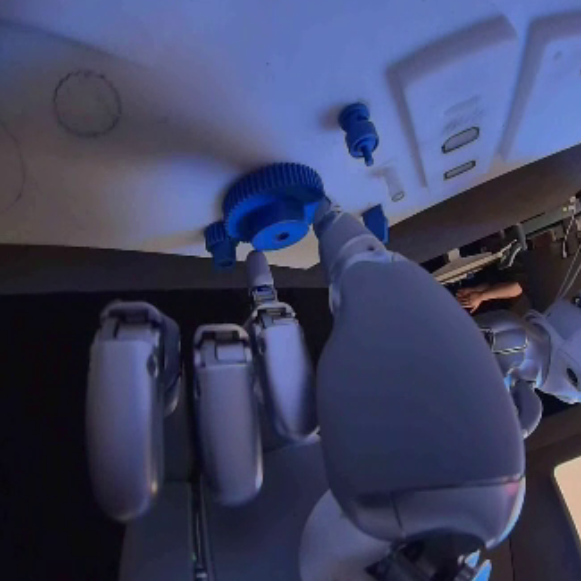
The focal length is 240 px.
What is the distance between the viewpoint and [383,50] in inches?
2.60

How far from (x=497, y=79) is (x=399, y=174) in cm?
8.3

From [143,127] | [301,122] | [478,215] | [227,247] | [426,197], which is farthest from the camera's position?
[478,215]

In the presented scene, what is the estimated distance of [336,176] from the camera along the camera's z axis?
0.449 feet

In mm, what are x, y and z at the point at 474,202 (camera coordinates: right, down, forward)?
(224, -91, 233)

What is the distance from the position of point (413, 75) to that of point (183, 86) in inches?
3.24

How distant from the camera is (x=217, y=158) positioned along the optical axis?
0.100 meters

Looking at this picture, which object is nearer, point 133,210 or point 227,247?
point 133,210

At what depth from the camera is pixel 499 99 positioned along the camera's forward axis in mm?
76

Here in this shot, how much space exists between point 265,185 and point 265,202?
0.010 metres

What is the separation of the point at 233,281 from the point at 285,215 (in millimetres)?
200

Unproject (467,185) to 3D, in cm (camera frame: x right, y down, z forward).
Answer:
(14.9, -7.5, 16.3)

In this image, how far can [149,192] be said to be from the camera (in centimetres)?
10.3

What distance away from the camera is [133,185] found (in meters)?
0.095

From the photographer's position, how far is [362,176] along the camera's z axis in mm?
142

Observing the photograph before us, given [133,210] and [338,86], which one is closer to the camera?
[338,86]

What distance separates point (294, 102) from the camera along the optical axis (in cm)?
8.4

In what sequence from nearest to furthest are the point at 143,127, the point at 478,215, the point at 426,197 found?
the point at 143,127, the point at 426,197, the point at 478,215

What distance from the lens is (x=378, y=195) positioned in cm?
17.0

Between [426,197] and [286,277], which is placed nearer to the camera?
[426,197]

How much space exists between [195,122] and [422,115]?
9.5cm

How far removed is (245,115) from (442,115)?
88 millimetres

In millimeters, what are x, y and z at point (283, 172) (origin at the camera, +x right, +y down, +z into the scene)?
(-4, -46, 113)
